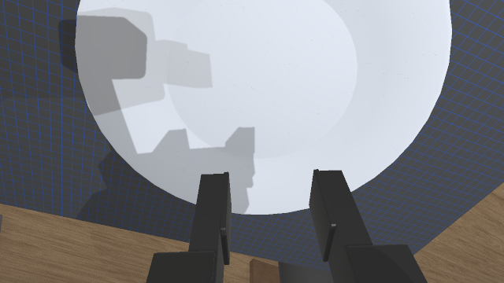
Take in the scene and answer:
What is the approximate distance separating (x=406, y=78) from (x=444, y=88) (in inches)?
1.89

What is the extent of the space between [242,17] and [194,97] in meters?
0.07

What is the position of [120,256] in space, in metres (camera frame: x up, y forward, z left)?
(-0.680, 1.731, 0.773)

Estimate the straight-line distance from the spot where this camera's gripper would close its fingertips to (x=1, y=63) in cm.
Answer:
22.3

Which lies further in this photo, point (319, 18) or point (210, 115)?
point (210, 115)

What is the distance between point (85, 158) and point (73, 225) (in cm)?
156.4

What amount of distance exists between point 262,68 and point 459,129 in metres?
0.18

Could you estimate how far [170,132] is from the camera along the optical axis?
0.24 meters

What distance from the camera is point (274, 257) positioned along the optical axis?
0.37m

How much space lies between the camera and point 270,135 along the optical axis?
0.828 feet

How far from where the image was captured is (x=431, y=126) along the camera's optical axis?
0.25m

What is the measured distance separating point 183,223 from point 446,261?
2.05m

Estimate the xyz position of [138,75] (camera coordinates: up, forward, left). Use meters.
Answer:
(0.047, 0.212, 0.082)

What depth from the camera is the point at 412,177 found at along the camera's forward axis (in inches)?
11.41

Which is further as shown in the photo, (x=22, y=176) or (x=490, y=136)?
(x=22, y=176)

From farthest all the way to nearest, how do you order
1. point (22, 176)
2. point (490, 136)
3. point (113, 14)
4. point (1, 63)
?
point (22, 176) → point (490, 136) → point (1, 63) → point (113, 14)

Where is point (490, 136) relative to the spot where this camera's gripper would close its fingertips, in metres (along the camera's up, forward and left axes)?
(0.027, 0.124, -0.203)

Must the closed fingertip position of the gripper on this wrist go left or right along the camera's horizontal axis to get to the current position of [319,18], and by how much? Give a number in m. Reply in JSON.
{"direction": "right", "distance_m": 0.037}

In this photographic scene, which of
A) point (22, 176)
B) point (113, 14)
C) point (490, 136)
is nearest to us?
point (113, 14)

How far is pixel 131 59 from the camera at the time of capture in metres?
0.20

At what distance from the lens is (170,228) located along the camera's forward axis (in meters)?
0.33

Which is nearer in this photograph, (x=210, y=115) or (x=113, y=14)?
(x=113, y=14)

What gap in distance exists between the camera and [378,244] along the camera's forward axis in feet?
1.17

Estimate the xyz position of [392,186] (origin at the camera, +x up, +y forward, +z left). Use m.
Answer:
(-0.046, 0.297, -0.142)

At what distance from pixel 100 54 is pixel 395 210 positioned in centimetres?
31.4

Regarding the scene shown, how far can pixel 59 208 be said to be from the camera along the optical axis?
0.31 metres
